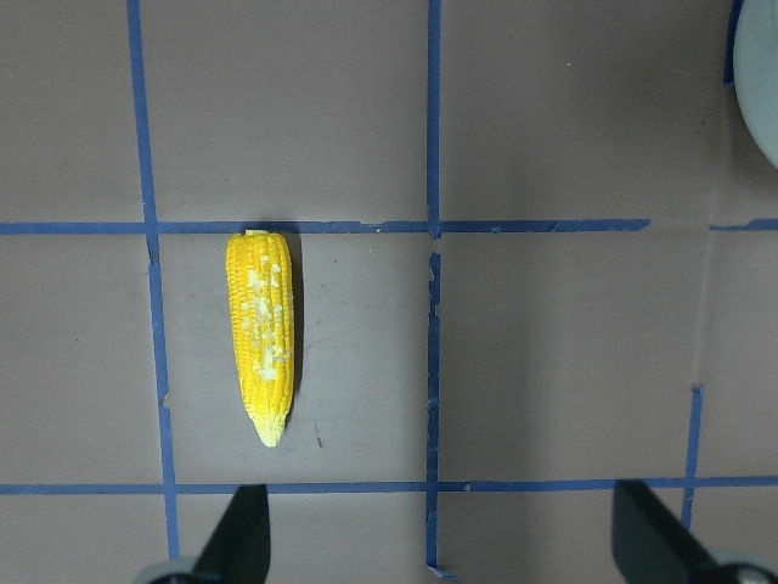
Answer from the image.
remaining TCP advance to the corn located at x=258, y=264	28.0 centimetres
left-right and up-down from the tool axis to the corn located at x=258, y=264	left 11.8 centimetres; up 4.9 centimetres
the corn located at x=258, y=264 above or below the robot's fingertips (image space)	above
